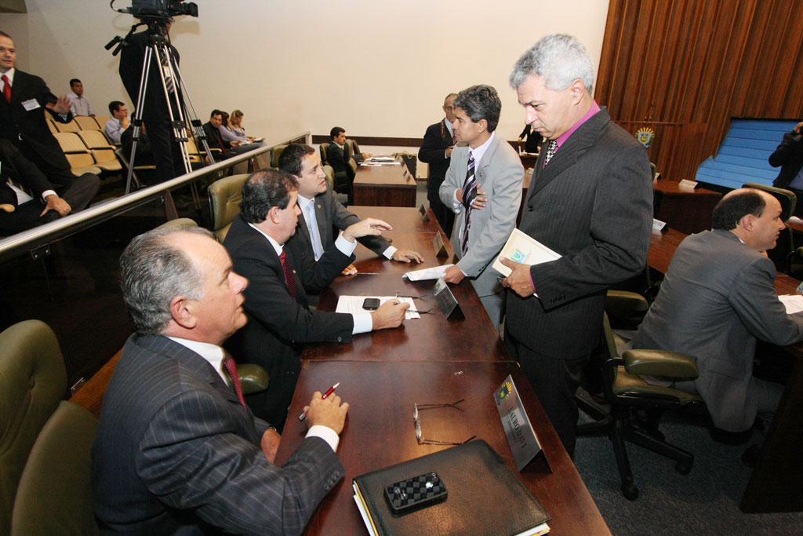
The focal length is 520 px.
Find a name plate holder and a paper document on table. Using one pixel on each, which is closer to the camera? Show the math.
Name plate holder: pixel (517, 424), depth: about 109.1 cm
Paper document on table: pixel (358, 300), depth: about 177.9 cm
Comparison: 109.1 < 177.9
Answer: name plate holder
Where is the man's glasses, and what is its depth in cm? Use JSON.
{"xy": [419, 424], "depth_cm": 113.2}
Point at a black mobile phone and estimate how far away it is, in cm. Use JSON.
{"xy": [415, 494], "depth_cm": 92.4}
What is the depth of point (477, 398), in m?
1.253
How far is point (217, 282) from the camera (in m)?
1.064
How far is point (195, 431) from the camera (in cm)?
88.7
